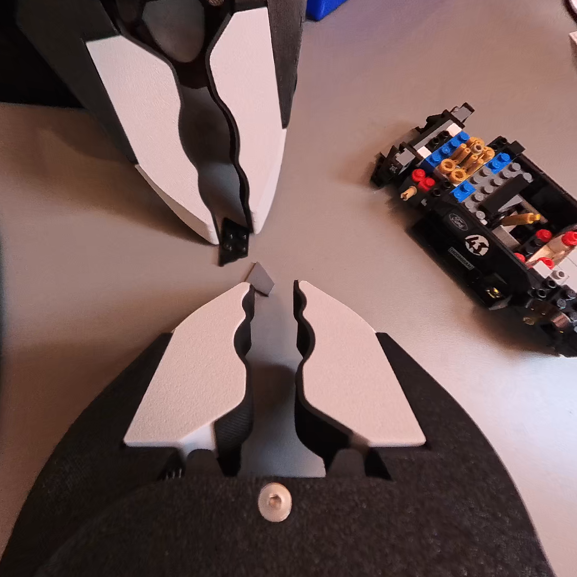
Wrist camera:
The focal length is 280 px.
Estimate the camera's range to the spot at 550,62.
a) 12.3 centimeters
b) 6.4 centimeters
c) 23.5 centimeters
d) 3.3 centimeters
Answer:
c)
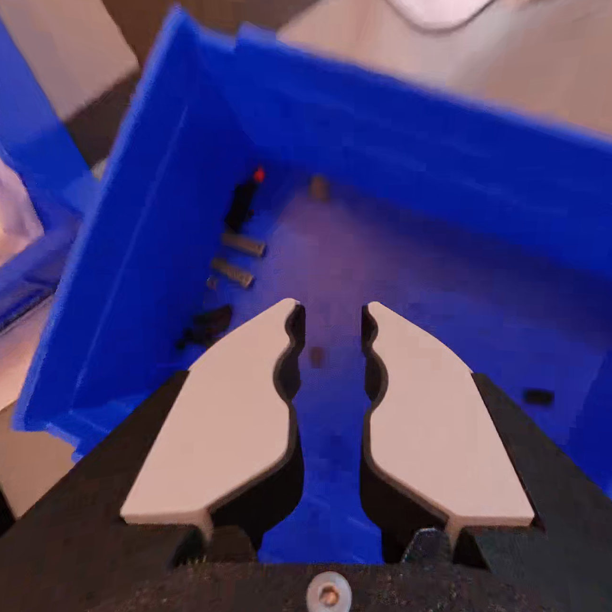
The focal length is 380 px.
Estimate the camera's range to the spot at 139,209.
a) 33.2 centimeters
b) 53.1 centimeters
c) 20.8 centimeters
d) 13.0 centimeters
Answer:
c)
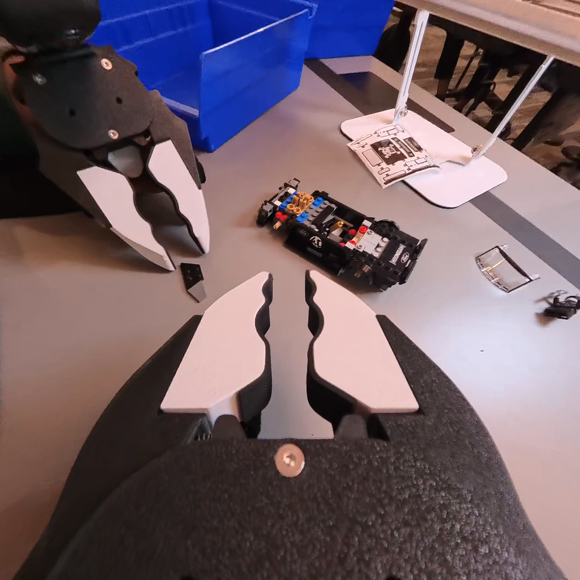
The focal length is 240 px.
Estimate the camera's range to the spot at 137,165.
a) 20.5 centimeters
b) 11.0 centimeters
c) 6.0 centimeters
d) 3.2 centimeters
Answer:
a)
